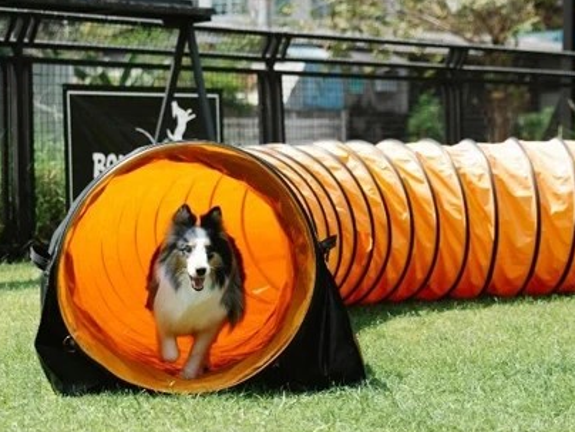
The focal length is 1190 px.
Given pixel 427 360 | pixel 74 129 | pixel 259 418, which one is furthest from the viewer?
pixel 74 129

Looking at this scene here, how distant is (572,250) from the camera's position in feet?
22.3

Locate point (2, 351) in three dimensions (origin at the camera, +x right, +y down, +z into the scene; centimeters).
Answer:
(-118, 56, 484)

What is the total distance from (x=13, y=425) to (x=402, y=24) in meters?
31.0

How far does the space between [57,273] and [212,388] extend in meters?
0.68

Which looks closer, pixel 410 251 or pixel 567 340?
pixel 567 340

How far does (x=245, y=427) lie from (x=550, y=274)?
11.6 feet

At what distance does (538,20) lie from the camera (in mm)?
35053

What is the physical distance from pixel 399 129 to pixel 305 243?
744cm

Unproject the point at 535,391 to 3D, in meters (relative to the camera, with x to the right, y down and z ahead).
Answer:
(0.86, 0.61, 4.18)

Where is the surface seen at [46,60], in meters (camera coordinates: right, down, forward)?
(-1.83, -1.18, 8.97)

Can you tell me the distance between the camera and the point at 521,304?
6446mm

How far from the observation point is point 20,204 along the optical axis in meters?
8.89

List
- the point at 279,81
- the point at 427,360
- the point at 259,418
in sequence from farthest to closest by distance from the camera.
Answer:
the point at 279,81 > the point at 427,360 > the point at 259,418

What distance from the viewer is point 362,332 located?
5.53 meters

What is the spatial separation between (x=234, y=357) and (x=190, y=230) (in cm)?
58

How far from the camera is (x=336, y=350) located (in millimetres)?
4262

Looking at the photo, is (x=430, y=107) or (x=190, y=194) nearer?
(x=190, y=194)

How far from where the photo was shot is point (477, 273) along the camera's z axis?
21.7 feet

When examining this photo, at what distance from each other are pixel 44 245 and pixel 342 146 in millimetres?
3011

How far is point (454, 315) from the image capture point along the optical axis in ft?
19.8

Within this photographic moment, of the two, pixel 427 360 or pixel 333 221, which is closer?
pixel 427 360

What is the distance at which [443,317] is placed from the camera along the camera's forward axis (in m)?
6.00
